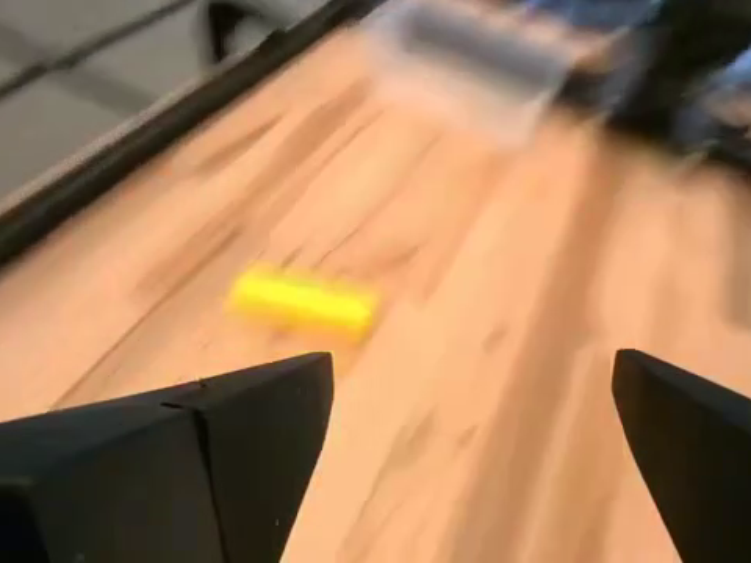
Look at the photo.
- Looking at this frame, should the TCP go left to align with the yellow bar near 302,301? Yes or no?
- yes
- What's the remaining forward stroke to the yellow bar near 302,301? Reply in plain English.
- In the pointing direction, the distance still to close between the jaws and the yellow bar near 302,301 is 20.7 cm.
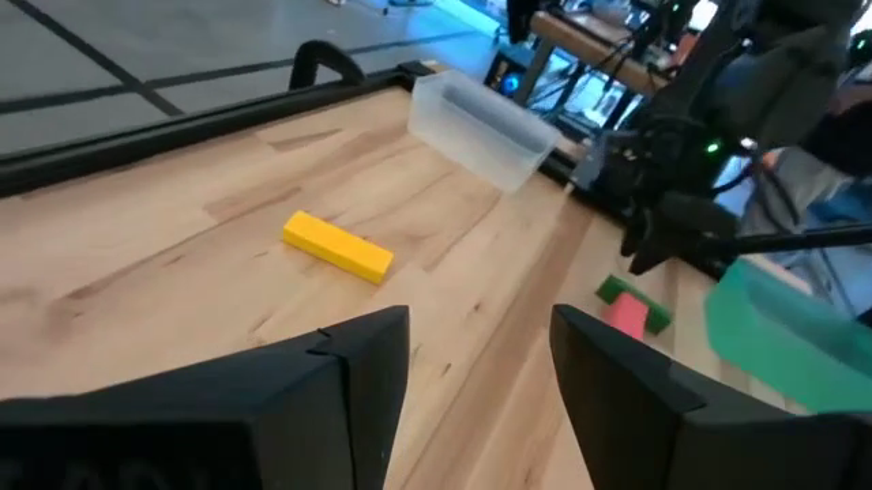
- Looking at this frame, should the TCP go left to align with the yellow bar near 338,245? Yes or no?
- yes
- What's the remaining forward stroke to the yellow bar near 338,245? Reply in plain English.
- In the pointing direction, the distance still to close between the jaws and the yellow bar near 338,245 is 24.5 cm.
